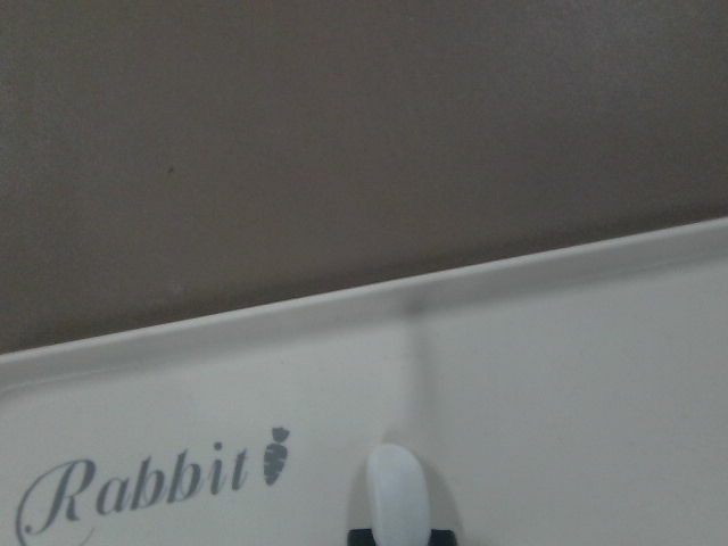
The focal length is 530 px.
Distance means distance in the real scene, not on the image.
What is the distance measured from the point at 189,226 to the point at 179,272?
1.6cm

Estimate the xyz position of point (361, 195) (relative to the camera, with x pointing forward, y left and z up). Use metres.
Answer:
(0.181, 0.001, 0.028)

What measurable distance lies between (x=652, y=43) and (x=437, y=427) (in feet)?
0.508

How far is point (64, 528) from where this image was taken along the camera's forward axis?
0.531 ft

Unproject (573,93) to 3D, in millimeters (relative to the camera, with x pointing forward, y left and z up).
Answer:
(186, -73, 64)

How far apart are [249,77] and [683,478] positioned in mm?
193

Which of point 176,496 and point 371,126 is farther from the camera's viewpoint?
point 371,126

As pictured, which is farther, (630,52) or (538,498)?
(630,52)

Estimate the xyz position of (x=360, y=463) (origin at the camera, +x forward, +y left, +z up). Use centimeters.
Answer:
(16.3, 0.1, -5.8)

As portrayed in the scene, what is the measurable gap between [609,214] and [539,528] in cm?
10.3

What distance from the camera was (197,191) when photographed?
18.2 cm

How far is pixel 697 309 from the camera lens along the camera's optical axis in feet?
0.556

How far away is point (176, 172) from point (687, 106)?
0.179 m

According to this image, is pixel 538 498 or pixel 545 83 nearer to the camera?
pixel 538 498

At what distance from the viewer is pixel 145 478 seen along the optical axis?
0.164m

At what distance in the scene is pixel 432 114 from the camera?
18.5 centimetres

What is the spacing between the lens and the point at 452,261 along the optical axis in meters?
0.176

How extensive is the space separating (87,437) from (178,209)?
0.079m

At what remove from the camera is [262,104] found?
0.187 m

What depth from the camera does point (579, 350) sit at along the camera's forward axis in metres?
0.168

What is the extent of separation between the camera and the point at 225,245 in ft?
0.585
